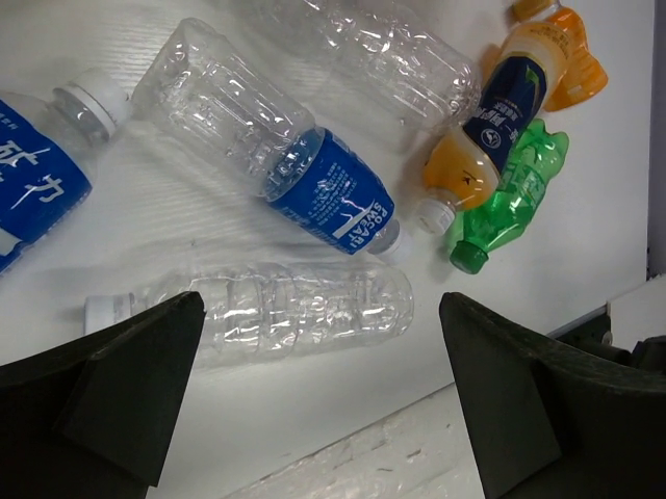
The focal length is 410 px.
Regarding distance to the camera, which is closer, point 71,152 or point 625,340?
point 71,152

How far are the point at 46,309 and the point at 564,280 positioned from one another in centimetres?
53.7

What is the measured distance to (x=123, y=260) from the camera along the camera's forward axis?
0.815 feet

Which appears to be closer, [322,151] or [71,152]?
[71,152]

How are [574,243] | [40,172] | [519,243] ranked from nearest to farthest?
[40,172] → [519,243] → [574,243]

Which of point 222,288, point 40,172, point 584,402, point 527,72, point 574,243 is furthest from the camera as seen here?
point 574,243

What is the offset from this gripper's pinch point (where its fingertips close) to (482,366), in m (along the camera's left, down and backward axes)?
(-0.046, 0.014, 0.039)

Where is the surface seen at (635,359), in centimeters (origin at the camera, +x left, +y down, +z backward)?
(-33.0, 11.4, -44.4)

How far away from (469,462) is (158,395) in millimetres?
430

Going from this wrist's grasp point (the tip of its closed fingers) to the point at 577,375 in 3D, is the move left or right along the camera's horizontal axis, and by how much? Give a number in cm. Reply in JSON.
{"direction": "right", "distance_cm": 4.9}

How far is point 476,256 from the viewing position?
1.198 ft

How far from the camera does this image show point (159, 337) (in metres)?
0.12

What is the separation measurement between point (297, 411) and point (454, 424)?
0.19m

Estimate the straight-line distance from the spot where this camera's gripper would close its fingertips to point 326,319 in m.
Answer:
0.18

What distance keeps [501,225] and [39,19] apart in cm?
35.6

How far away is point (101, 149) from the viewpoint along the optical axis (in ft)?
0.78

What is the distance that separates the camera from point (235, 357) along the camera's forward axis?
294 mm

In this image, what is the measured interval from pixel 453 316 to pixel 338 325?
0.20 meters

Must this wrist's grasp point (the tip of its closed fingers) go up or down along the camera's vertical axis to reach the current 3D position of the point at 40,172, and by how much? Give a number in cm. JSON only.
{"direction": "up", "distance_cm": 5.3}

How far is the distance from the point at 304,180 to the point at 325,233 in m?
0.04

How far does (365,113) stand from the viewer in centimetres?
32.9

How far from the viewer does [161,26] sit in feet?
0.81

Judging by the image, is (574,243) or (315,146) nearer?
(315,146)

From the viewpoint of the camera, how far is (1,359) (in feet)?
0.73

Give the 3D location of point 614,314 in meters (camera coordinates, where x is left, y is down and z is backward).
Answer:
(-0.406, 0.086, -0.587)

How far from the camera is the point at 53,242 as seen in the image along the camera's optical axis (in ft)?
0.75

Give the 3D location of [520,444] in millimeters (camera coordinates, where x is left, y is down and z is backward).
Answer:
(-40, 41, -87)
